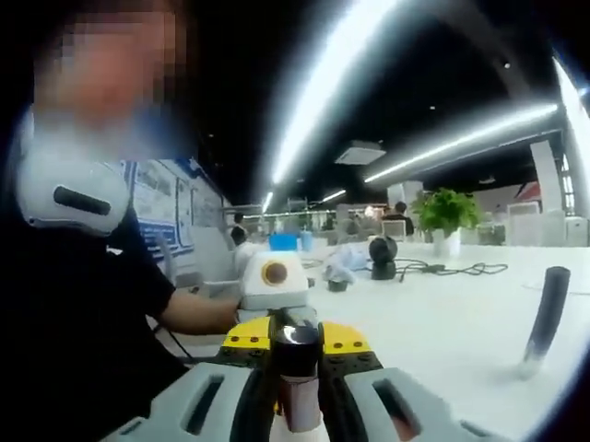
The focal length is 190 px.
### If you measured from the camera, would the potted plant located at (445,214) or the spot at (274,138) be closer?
the potted plant located at (445,214)

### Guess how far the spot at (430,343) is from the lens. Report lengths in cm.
20.4 cm

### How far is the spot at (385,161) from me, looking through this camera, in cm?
434.6 cm

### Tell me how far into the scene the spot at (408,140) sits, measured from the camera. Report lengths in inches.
125.0 in

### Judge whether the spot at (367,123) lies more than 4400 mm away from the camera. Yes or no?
no

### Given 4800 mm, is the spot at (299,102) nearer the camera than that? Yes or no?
yes

